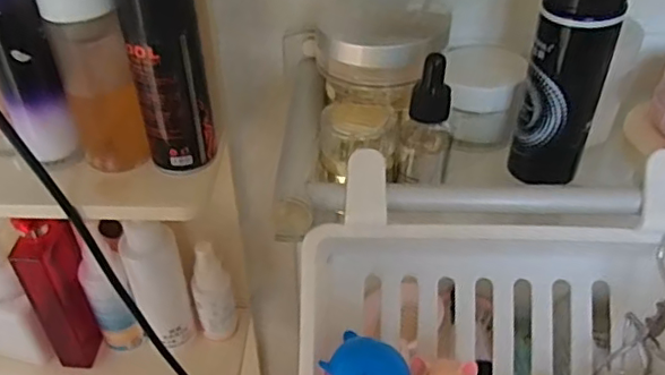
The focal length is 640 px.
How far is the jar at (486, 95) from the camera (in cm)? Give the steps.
Edges: (486, 44), (486, 145)
Real span ≈ 6.2 cm
Span in the image = 145 − 44 = 101 px
Distance from the camera = focal length × real span / span in the image = 640 × 6.2 / 101 = 39.3 cm
